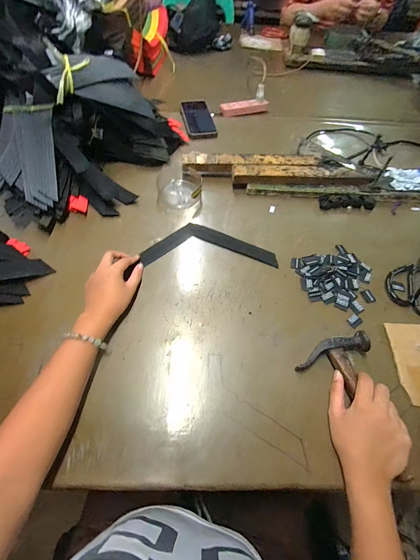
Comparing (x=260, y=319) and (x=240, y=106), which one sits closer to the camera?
(x=260, y=319)

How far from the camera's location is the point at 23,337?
1.389 feet

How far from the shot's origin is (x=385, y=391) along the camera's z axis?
356 mm

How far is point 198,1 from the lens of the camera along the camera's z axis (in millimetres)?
999

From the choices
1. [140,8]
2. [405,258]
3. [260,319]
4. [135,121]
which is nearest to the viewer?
[260,319]

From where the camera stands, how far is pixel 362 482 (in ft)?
1.04

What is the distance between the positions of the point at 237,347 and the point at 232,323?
1.62 inches

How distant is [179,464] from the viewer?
0.34 meters

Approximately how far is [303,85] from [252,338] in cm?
103.8

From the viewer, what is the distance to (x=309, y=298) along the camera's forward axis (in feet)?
1.55

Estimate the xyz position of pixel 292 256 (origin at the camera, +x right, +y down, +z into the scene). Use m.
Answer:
(0.165, -0.048, 0.517)

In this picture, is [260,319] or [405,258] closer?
[260,319]

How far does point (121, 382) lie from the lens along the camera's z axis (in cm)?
38.7

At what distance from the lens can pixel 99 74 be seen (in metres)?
0.51

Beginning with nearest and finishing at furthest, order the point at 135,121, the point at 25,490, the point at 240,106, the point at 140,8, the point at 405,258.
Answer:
the point at 25,490 < the point at 405,258 < the point at 135,121 < the point at 240,106 < the point at 140,8

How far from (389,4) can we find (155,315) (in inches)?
70.87

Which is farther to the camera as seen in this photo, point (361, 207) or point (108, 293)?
point (361, 207)

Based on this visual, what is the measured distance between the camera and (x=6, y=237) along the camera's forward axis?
49.2cm

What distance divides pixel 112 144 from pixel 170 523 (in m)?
0.68

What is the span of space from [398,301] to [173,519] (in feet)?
1.66

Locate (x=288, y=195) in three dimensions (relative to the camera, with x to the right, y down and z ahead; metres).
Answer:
(0.181, -0.195, 0.598)

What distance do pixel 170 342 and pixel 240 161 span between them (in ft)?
1.44

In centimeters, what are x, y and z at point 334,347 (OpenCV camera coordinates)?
(19.6, 10.7, 40.6)
